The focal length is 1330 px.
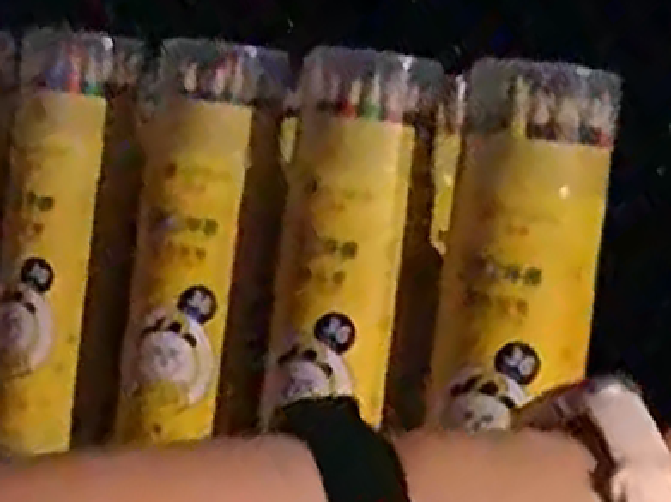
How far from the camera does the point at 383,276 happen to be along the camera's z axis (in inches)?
19.71

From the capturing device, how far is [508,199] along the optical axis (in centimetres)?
47.0

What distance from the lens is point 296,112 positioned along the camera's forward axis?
515 millimetres

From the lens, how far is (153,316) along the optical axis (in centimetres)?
52.5

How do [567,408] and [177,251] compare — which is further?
[177,251]

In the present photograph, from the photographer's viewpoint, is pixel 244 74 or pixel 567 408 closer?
pixel 567 408

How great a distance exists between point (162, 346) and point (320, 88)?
0.393 ft

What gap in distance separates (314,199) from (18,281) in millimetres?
149

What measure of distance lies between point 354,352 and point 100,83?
171mm

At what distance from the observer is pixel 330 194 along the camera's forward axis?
1.621ft

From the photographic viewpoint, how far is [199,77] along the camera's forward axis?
21.18 inches

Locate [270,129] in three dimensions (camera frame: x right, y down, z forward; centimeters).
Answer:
(-2.5, -4.7, 51.6)

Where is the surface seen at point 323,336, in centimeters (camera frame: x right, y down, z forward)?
(-0.5, 3.2, 49.5)

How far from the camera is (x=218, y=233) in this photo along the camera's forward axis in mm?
521

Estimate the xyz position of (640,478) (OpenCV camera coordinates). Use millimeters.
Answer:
(74, 56, 335)

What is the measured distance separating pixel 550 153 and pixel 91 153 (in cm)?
19.8

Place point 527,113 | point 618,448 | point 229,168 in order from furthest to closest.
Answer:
1. point 229,168
2. point 527,113
3. point 618,448

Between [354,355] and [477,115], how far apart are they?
0.099m

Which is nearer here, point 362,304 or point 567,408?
point 567,408

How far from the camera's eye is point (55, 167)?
0.550m

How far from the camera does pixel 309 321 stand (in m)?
0.503

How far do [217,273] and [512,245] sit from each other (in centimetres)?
12.1

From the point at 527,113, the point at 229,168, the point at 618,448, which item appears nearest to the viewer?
the point at 618,448
